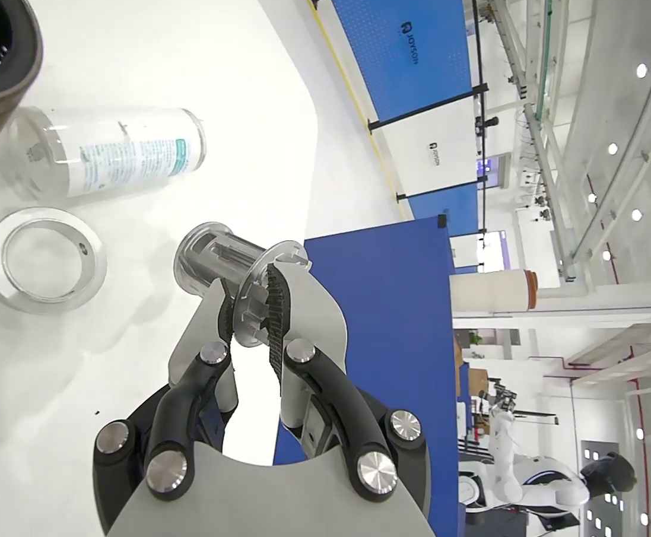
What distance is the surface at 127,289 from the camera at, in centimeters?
16.3 cm
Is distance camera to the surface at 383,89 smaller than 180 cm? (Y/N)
N
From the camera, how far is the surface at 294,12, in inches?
74.2 in
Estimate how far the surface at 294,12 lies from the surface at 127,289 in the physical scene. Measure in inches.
96.6 in
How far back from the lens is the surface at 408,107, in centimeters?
320.7 cm
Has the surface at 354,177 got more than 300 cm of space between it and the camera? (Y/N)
N
